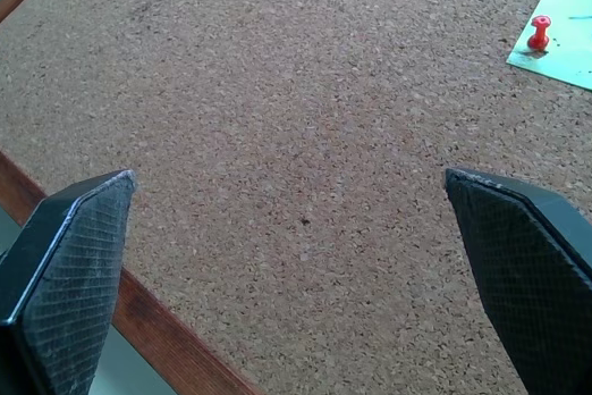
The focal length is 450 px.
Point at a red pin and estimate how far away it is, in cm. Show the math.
Location: (540, 32)
Opposite edges: (536, 51), (544, 15)
Apparent size = √((544 − 536)² + (51 − 15)²) = 37 px
Actual size ≈ 1.4 cm
Depth = focal length × actual size / apparent size = 450 × 1.4 / 37 = 17.0 cm
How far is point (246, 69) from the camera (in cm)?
21.0
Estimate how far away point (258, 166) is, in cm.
18.1
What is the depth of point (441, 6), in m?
0.197
